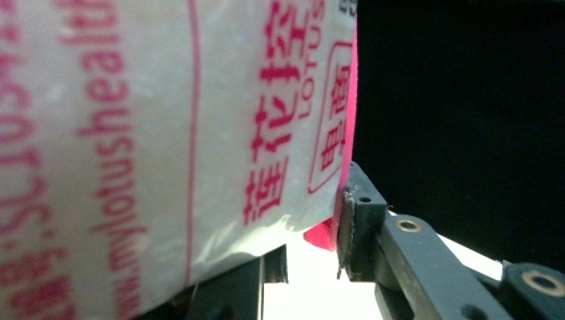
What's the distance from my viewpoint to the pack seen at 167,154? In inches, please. approximately 1.8 in
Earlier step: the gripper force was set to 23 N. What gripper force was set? The gripper force was set to 23 N.
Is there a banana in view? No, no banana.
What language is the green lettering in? The lettering is pinkish-red rather than green, and it includes Chinese characters and Latin letters.
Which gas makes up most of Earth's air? Nitrogen makes up most of Earth's air.
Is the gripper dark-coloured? Yes, the gripper is dark grey or black.
